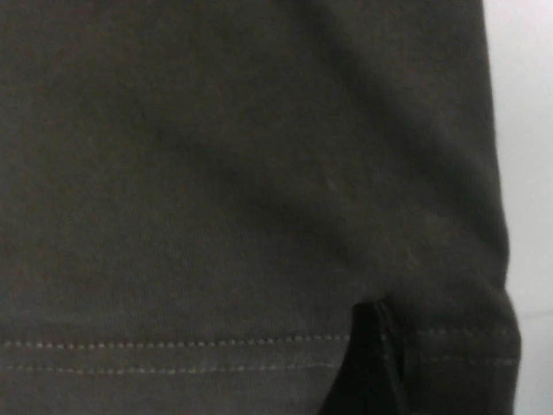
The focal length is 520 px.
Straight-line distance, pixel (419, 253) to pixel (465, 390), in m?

0.035 meters

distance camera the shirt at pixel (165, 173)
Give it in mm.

123 millimeters

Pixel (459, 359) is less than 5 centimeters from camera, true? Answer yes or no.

No

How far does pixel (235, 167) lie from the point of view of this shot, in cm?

12.1 centimeters

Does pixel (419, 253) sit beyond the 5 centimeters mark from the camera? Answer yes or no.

Yes

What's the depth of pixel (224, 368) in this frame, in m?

0.129 meters

